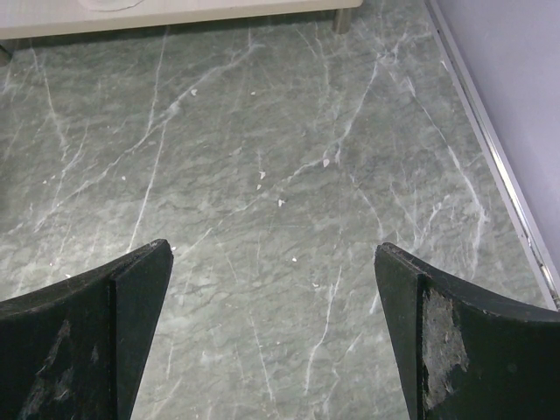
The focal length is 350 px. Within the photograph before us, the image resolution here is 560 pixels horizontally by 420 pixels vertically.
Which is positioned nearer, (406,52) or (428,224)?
(428,224)

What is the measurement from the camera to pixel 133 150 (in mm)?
417

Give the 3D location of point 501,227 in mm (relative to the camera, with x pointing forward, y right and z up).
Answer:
(395, 249, -23)

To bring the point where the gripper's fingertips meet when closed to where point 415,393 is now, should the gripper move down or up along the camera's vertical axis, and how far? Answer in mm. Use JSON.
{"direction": "down", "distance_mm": 42}

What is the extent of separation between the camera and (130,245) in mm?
382

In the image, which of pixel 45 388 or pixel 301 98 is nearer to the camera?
pixel 45 388

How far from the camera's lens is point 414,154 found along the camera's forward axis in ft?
1.38

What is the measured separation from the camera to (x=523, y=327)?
61 mm

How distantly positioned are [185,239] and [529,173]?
1.394ft

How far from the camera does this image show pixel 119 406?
3.98 inches

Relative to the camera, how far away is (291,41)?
0.47 m

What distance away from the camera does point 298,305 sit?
365 millimetres

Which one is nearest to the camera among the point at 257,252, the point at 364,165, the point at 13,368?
the point at 13,368

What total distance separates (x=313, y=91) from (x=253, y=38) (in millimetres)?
117

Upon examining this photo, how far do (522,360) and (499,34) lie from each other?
50.5cm

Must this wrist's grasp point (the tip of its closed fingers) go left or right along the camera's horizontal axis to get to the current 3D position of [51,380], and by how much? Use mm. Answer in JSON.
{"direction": "left", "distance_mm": 46}

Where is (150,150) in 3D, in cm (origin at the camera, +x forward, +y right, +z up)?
(41.7, -16.5, 7.0)

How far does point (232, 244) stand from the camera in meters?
0.38

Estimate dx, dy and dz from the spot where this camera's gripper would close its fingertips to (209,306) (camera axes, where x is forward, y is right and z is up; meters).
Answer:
(0.213, -0.078, -0.088)

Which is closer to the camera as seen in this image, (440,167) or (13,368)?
(13,368)

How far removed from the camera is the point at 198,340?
35.2cm

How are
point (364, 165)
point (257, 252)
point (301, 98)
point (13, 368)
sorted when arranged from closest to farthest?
1. point (13, 368)
2. point (257, 252)
3. point (364, 165)
4. point (301, 98)

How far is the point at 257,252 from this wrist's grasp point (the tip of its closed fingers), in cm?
23.6

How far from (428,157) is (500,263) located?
14.6 centimetres

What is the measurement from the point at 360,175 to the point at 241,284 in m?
0.19

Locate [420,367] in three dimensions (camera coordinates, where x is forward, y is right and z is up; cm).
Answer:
(10.4, 4.1, -4.9)

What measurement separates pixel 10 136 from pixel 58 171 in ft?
0.27
